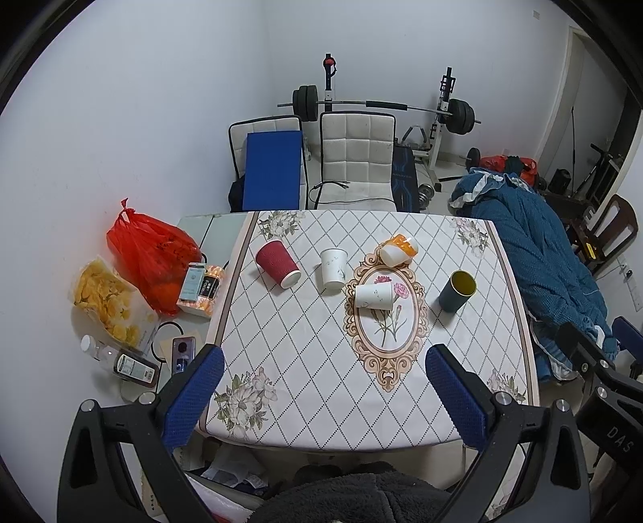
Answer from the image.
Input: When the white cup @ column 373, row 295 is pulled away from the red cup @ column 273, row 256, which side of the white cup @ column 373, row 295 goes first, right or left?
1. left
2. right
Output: 2. right
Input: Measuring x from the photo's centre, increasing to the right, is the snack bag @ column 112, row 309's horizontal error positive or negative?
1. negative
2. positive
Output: 1. negative
